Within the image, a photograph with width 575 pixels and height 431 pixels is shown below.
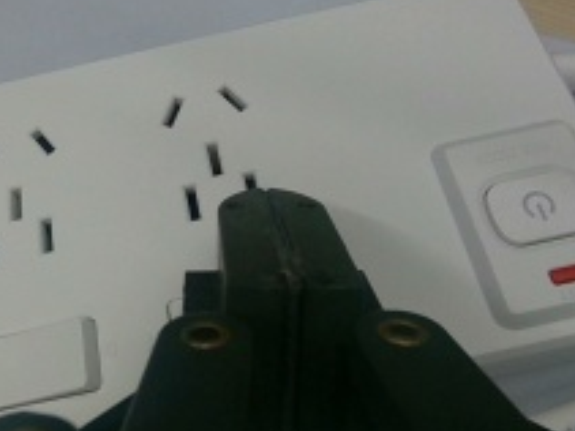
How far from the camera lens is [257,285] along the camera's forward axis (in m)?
0.076

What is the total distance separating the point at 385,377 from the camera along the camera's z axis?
0.066 metres

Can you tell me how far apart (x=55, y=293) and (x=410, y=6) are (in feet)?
0.334

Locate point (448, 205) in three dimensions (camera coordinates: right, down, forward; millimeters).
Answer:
(31, -2, 121)

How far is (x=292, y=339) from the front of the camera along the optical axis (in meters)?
0.078

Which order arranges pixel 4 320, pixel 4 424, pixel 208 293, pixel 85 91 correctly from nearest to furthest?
pixel 4 424, pixel 208 293, pixel 4 320, pixel 85 91

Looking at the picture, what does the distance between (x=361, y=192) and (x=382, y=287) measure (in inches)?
0.79

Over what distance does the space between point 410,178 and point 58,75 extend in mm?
84

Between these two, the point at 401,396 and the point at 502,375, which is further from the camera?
the point at 502,375

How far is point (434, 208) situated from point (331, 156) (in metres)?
0.023

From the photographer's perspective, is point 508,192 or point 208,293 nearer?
point 208,293

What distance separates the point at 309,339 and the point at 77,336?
5.4 cm

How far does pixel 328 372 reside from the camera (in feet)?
0.255

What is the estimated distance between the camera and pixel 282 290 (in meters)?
0.076

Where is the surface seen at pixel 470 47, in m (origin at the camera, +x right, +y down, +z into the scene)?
(0.040, -0.037, 0.136)

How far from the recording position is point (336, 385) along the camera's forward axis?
7.8 cm

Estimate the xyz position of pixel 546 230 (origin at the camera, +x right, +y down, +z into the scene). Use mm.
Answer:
(47, 3, 116)

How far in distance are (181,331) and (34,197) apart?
69 mm

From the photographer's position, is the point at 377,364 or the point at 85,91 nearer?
the point at 377,364

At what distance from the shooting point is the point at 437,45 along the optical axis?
0.449 feet

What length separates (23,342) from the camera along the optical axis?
109 millimetres

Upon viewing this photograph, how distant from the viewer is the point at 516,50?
5.34 inches

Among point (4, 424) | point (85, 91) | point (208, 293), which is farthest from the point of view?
point (85, 91)
